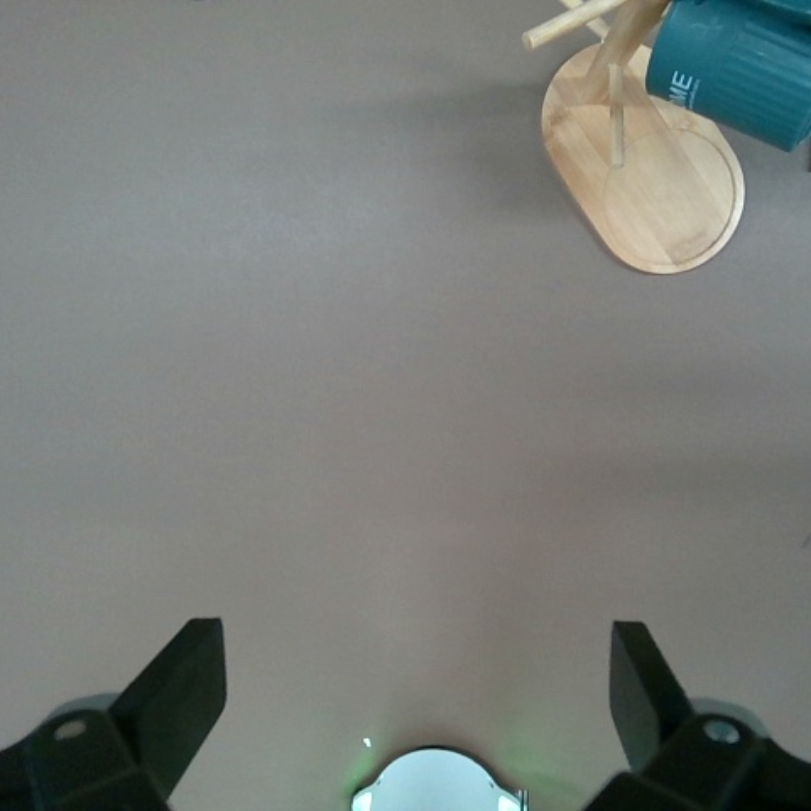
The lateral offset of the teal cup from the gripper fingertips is 177 mm right.
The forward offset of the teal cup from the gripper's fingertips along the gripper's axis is 213 mm.
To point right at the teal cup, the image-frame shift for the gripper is up.
